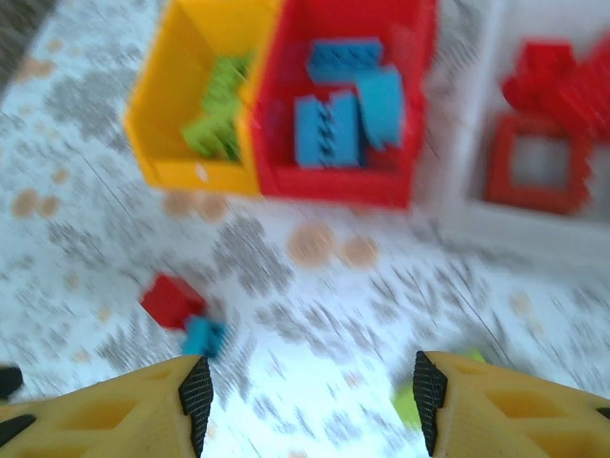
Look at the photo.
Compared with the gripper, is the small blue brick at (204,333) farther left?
Yes.
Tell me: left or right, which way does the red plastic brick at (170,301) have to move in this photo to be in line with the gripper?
right
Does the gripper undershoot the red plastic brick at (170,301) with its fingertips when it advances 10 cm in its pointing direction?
Yes.
